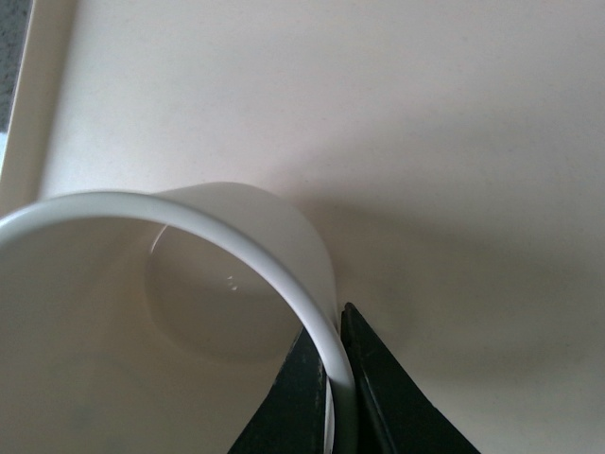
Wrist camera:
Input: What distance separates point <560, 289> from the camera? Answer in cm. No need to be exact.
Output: 15 cm
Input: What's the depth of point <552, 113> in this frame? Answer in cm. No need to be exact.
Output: 15 cm
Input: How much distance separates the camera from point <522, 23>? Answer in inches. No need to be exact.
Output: 6 in
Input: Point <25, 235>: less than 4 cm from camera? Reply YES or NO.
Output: NO
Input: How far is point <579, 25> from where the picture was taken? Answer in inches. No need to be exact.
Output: 6 in
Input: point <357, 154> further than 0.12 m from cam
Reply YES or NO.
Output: YES
